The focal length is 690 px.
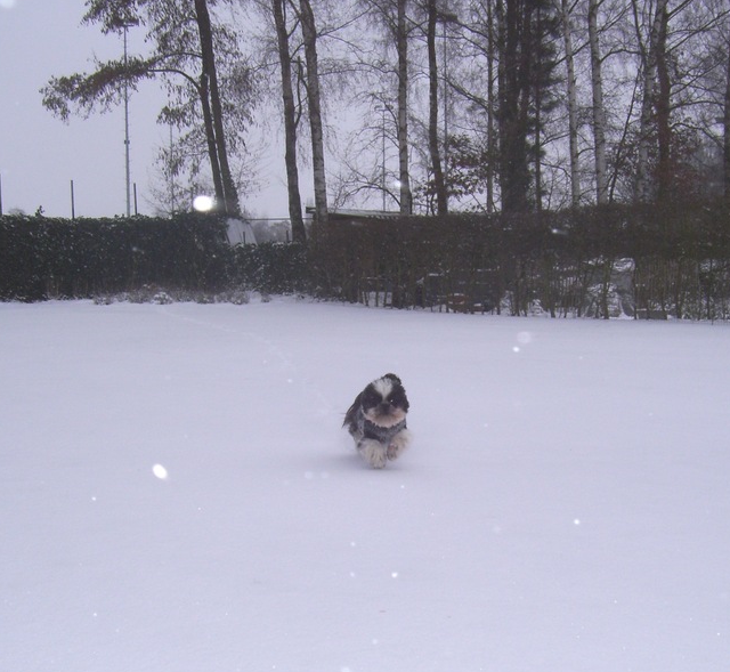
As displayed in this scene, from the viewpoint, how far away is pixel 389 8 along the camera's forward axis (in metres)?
17.8

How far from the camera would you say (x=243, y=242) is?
1920cm

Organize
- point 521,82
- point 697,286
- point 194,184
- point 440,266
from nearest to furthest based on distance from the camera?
point 697,286, point 440,266, point 521,82, point 194,184

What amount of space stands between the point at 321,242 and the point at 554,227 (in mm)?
5574

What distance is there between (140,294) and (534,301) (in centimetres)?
931

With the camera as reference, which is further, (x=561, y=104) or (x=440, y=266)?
(x=561, y=104)

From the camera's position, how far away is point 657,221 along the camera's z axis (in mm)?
11622

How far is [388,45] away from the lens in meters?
18.9

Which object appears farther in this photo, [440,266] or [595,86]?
[595,86]

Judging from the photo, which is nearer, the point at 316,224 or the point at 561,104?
the point at 316,224

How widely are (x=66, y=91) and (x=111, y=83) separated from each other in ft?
4.45

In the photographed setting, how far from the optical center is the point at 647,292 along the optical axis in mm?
11928

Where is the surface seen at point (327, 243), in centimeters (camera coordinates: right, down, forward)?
(-84, -209, 1556)

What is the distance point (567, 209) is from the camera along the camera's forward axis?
40.9 ft

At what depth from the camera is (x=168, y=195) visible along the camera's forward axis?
43.2 meters

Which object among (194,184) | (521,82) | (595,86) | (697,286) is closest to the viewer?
(697,286)

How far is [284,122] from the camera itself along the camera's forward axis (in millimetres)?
20205

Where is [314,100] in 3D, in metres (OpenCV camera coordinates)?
(-1.28, -5.94, 17.42)

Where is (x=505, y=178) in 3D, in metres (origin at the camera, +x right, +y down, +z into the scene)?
(3.66, -4.09, 17.89)

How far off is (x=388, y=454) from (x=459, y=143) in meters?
16.7

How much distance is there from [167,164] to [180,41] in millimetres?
3848

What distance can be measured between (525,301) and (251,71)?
11.9 m

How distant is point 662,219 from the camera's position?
38.0 ft
